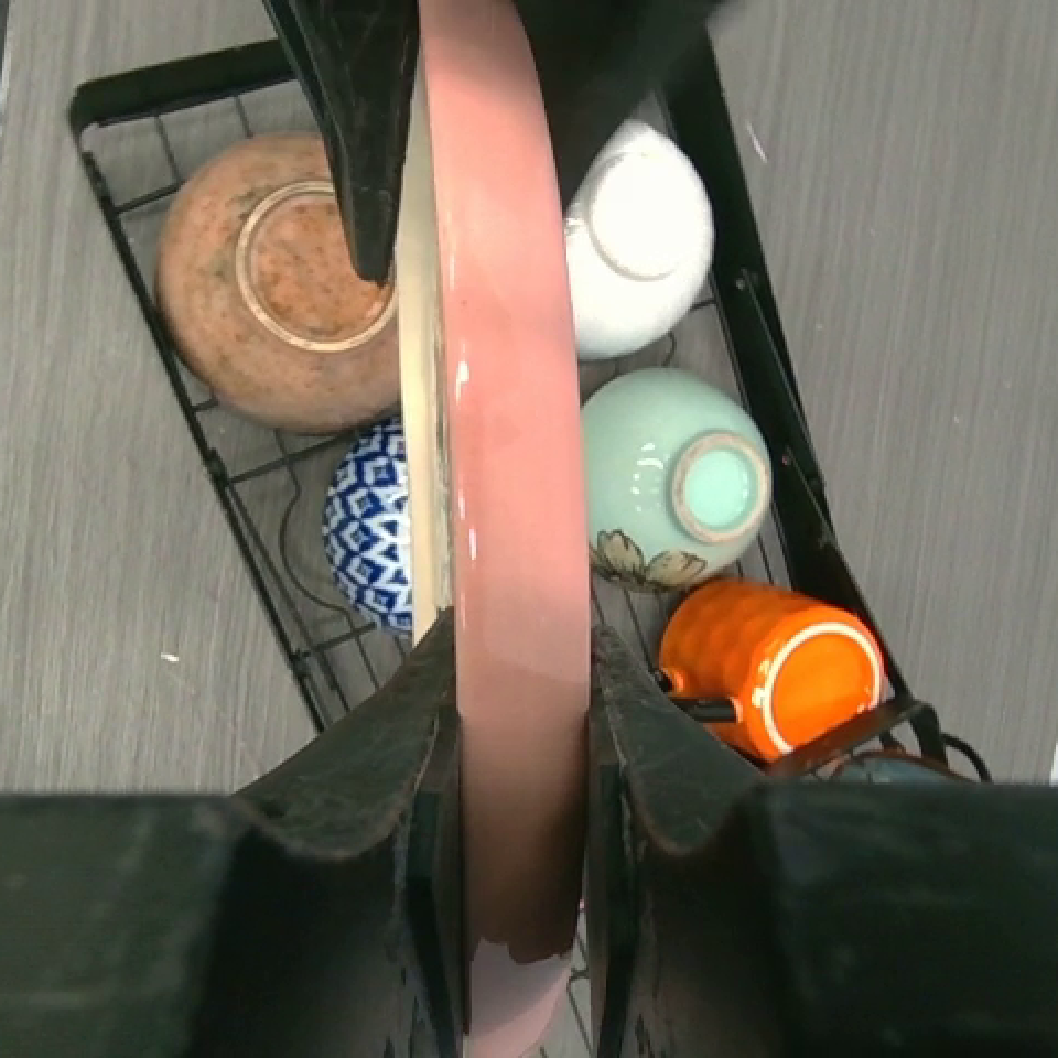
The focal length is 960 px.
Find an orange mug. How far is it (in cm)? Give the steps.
Pixel: (774, 651)
Edges: (667, 634), (867, 709)
Span in the image = sqrt((867 - 667)^2 + (709 - 634)^2) = 214 px
Physical span ≈ 10.7 cm
Depth = focal length * physical span / span in the image = 960 * 10.7 / 214 = 48.0 cm
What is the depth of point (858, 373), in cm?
59.0
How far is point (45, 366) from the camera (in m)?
0.422
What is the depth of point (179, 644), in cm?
45.7
